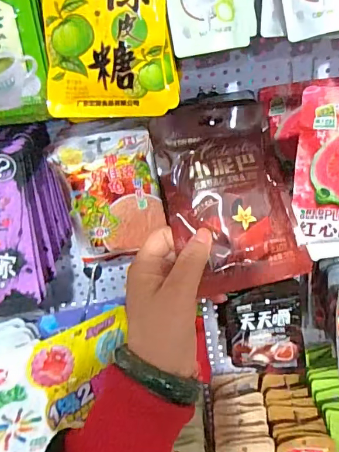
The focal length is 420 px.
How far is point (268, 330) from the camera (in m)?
0.515
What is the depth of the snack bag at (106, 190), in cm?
45.1
